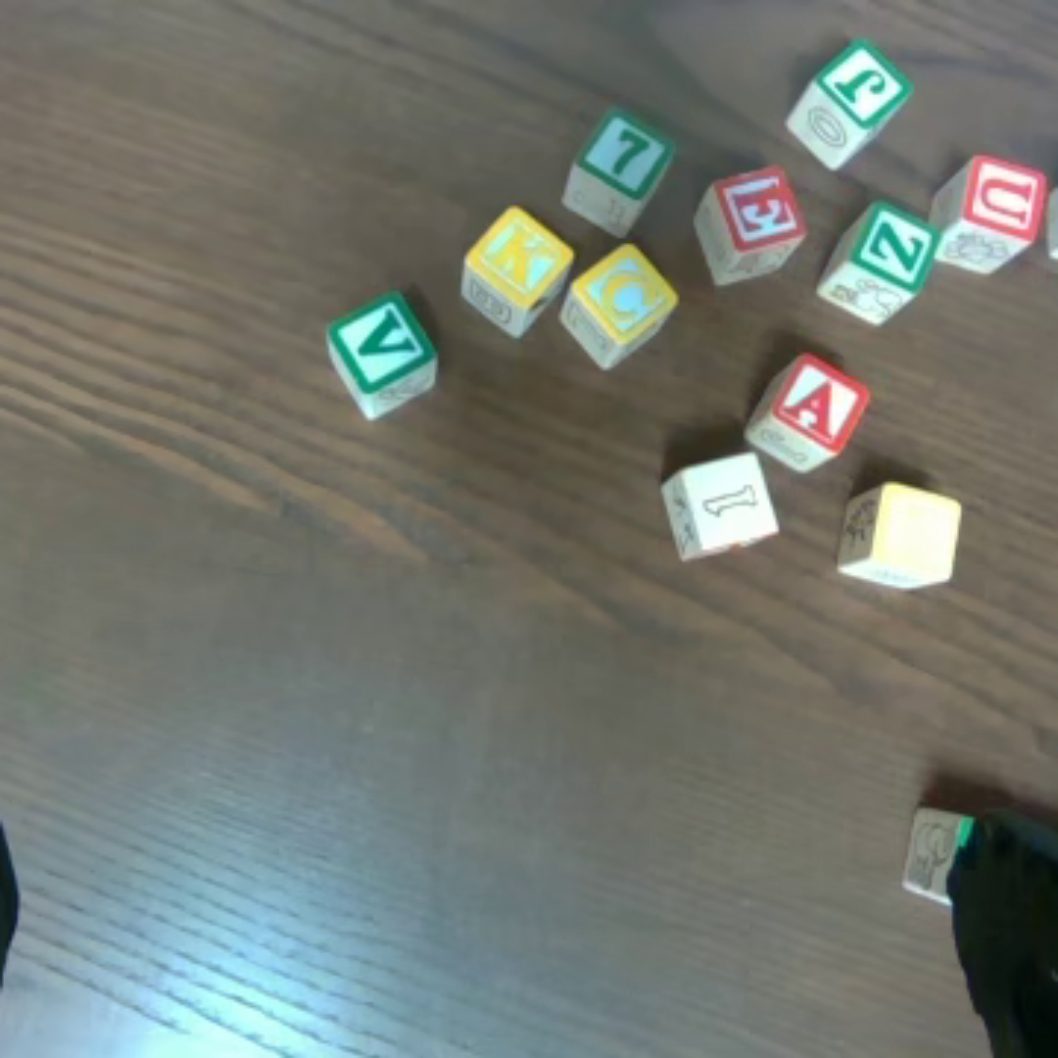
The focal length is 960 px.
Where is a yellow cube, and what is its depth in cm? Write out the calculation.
Location: (900, 518)
Opposite edges: (844, 526), (953, 546)
Size in pixels = sqrt((953 - 844)^2 + (546 - 526)^2) = 111 px
Real size ≈ 3.8 cm
Depth = focal length * real size / size in pixels = 960 * 3.8 / 111 = 32.9 cm
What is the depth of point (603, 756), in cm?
35.1
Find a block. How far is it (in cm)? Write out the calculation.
Location: (856, 98)
Opposite edges: (816, 76), (879, 133)
Size in pixels = sqrt((879 - 816)^2 + (133 - 76)^2) = 85 px
Real size ≈ 3.3 cm
Depth = focal length * real size / size in pixels = 960 * 3.3 / 85 = 37.3 cm
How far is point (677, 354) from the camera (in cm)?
37.9
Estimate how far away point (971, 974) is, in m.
0.094
